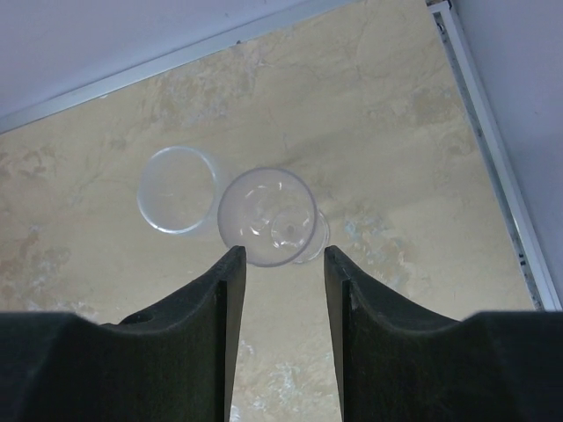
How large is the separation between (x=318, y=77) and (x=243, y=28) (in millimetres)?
117

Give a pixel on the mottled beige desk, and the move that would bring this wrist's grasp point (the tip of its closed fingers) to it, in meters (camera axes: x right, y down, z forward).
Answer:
[396,132], offset (0.122, -0.108, 0.232)

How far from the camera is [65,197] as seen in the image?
1.455 feet

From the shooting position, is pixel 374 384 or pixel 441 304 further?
pixel 441 304

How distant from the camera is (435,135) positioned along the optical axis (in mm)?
375

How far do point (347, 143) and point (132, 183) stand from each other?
267 millimetres

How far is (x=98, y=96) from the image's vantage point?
447 millimetres

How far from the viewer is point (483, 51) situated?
0.383 metres

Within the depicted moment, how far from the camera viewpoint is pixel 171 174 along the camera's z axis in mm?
231

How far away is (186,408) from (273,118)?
369 mm

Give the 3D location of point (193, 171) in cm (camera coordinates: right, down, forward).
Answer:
(-6.2, -2.9, 22.8)

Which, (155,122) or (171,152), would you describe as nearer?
(171,152)

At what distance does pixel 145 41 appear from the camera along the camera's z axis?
421 millimetres

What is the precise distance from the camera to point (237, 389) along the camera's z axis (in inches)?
15.40

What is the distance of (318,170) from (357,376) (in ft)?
1.070

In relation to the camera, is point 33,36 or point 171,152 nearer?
point 171,152

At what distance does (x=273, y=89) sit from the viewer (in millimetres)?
409

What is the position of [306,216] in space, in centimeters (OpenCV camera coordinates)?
(1.0, 0.0, 18.0)
